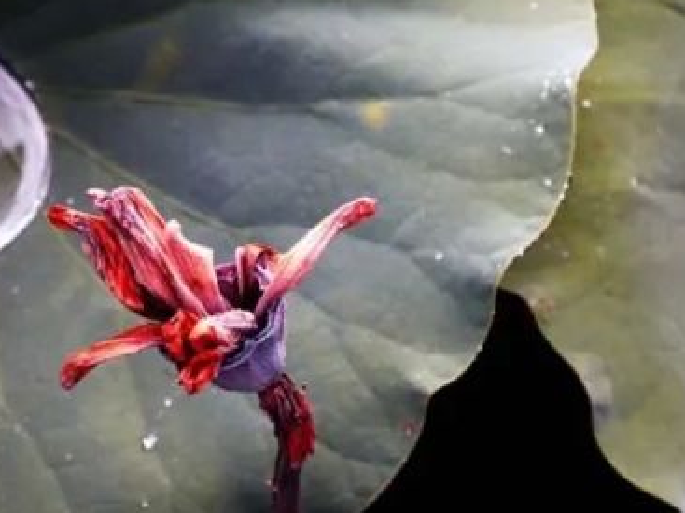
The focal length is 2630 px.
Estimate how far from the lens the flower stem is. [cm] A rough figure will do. 62 centimetres
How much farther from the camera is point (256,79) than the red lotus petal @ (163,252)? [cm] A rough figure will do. 14 centimetres
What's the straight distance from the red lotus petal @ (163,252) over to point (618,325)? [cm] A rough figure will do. 19 centimetres
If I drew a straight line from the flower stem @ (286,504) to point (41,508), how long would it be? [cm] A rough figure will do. 7 centimetres
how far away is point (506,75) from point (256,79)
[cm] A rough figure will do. 7 centimetres
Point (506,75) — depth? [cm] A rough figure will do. 68 centimetres
